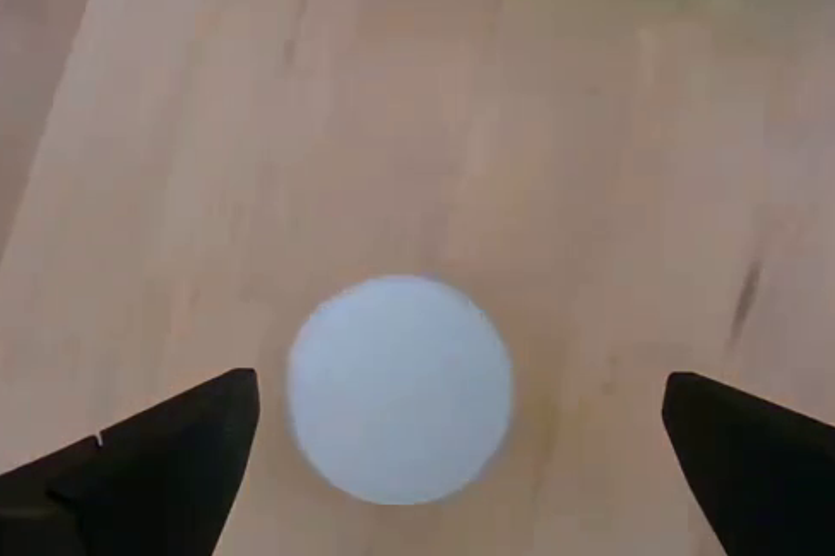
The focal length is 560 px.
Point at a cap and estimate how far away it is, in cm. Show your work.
Location: (401, 390)
Edge pixels: (401, 276), (401, 503)
Size in pixels = 503 - 276 = 227 px
Physical size ~ 4.4 cm
Distance from the camera = focal length * physical size / size in pixels = 560 * 4.4 / 227 = 10.9 cm
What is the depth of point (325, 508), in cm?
17.0
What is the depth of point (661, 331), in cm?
17.5
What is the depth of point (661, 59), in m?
0.186
